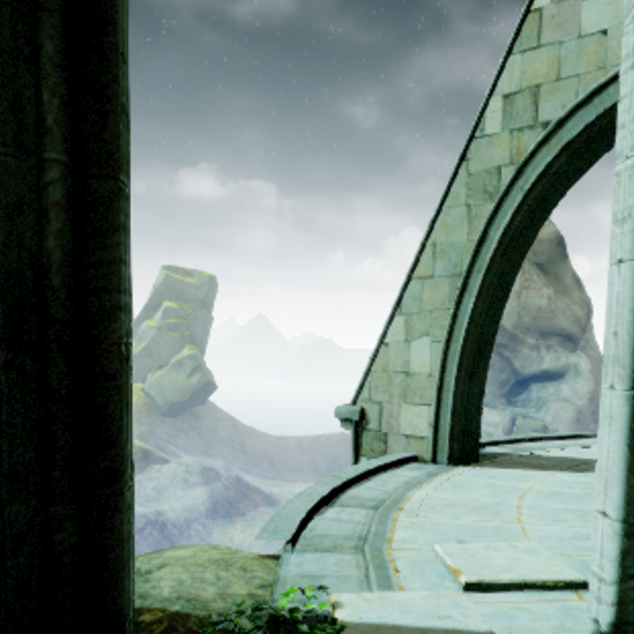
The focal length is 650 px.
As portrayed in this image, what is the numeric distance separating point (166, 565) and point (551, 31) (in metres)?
6.91

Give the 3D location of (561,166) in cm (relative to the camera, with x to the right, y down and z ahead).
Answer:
(277, -164, 752)

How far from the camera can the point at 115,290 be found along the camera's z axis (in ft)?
9.82

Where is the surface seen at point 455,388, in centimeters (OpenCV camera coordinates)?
(177, 94, 812)

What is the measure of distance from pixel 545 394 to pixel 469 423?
45260mm

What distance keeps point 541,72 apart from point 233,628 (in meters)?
6.93

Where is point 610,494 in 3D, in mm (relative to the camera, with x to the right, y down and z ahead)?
(1506, 910, 3136)

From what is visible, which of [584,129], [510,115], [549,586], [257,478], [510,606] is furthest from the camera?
[257,478]

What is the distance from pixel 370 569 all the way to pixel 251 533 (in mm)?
47339

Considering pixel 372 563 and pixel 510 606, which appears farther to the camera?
pixel 372 563

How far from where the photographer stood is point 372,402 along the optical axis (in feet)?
29.5

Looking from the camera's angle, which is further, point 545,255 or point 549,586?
point 545,255

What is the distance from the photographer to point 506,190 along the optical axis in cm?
779

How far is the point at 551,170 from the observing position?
757 centimetres

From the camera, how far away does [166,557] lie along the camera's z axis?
4.59m

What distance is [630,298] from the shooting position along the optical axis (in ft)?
10.3

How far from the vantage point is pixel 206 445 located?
6934 cm

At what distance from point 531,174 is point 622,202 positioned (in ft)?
15.0

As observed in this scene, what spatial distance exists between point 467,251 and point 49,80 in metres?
6.10

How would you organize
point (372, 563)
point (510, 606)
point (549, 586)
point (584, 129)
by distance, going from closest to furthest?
1. point (510, 606)
2. point (549, 586)
3. point (372, 563)
4. point (584, 129)

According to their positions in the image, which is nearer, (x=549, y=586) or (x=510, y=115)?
(x=549, y=586)

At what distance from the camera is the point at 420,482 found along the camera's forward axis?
700 centimetres

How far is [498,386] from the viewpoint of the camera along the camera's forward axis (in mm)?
52028
